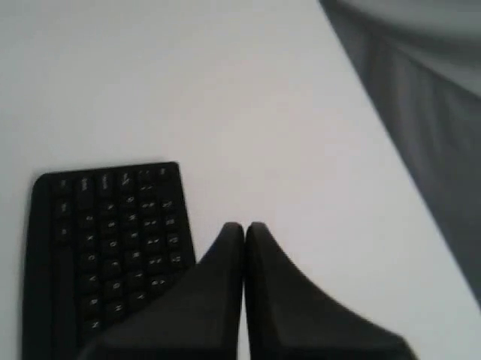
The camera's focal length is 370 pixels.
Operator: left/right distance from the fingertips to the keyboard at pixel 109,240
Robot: 12.0 cm to the left.
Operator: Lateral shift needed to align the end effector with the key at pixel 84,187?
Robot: 15.1 cm to the left.
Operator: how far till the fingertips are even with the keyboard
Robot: 19.8 cm.
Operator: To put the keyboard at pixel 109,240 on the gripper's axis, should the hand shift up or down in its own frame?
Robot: Down.
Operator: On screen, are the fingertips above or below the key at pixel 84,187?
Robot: Below.
